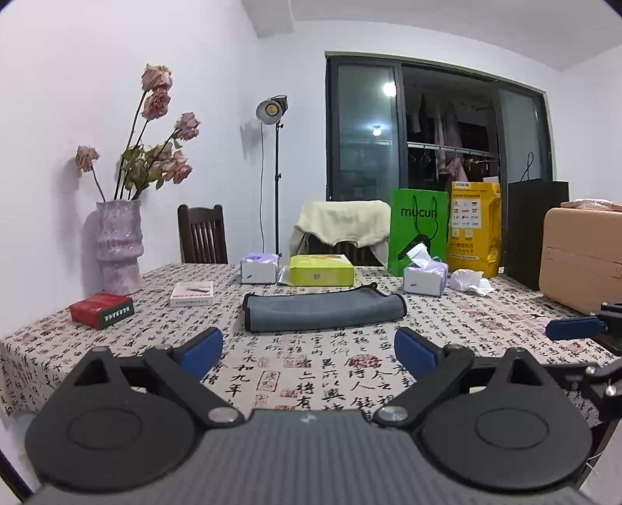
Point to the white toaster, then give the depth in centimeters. No white toaster in this image.
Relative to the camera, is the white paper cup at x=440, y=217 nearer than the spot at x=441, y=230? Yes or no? No white paper cup in view.
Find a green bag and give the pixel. x=418, y=231
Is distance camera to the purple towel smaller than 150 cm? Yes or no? No purple towel in view.
